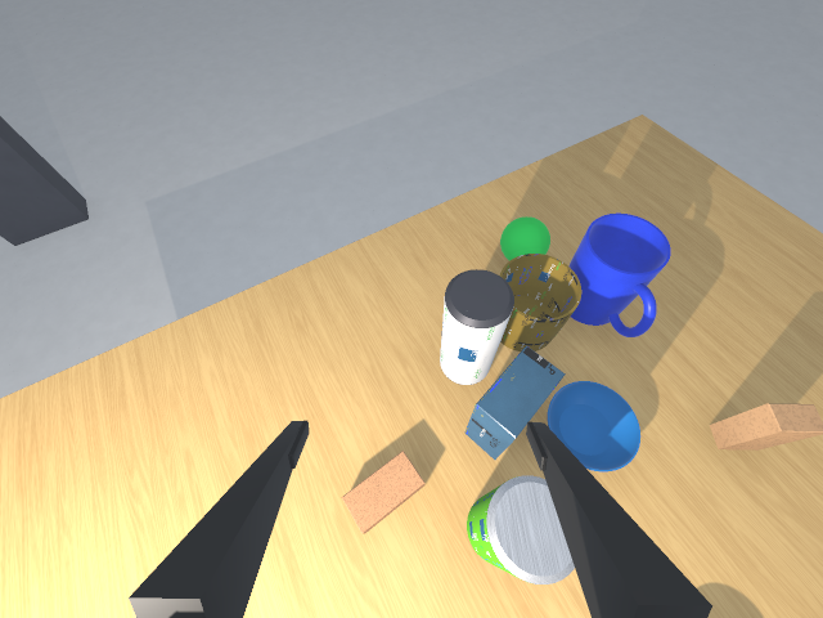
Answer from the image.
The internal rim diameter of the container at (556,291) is 2.8 inches.
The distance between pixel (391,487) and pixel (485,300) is 7.0 inches.
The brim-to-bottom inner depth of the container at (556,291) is 2.8 inches.
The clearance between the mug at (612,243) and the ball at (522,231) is 1.2 inches.
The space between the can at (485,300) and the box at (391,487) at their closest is 3.4 inches.
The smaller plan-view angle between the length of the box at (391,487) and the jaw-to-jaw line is 36°.
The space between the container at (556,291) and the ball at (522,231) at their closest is 1.1 inches.
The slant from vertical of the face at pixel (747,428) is 0°.
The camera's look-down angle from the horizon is 60°.
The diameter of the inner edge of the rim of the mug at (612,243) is 2.7 inches.
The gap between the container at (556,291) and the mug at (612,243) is 0.4 inches.
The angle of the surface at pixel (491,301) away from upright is 90°.
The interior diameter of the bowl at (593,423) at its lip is 3.1 inches.
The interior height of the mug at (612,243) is 3.8 inches.
